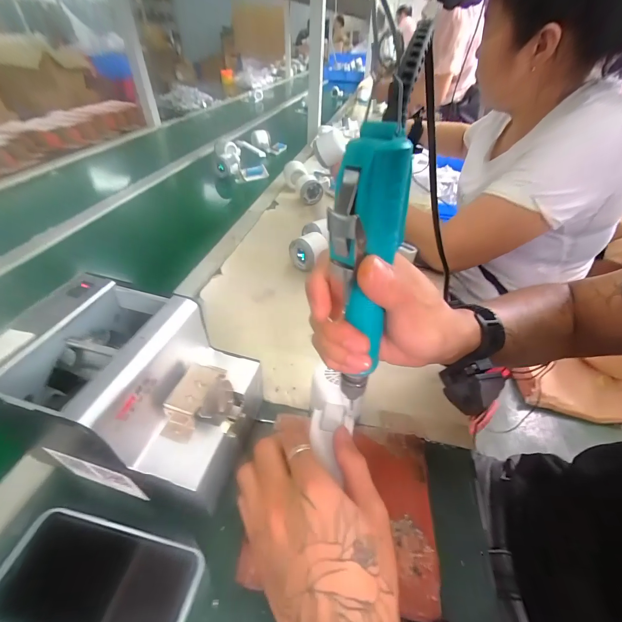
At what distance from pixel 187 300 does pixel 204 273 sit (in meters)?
0.282

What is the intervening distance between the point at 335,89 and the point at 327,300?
9.175ft

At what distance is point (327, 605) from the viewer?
0.170 meters

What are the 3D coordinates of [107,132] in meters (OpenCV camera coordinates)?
(-0.759, -0.665, 1.128)

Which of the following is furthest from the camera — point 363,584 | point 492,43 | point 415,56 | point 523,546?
point 492,43

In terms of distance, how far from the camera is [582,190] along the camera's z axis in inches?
17.56

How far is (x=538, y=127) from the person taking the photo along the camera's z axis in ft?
1.646

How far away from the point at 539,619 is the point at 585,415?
46.16 inches

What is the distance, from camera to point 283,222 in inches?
27.66

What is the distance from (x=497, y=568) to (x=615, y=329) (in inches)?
11.34

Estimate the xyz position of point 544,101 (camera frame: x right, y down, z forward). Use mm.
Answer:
(376, -337, 488)

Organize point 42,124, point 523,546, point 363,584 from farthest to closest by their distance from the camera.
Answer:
point 42,124
point 523,546
point 363,584

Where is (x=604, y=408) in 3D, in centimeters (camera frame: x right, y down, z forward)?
(110.0, 36.4, 113.6)

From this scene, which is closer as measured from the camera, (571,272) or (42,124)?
(571,272)

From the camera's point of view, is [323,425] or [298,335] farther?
[298,335]

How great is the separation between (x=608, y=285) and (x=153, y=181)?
1115 millimetres

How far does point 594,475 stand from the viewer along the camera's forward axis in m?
0.373

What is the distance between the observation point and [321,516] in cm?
19.2

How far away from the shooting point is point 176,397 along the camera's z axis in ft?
0.798

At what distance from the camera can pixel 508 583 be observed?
327mm

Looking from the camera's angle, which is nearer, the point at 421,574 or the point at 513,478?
the point at 421,574

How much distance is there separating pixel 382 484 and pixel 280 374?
176mm

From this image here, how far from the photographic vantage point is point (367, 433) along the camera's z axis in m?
0.297
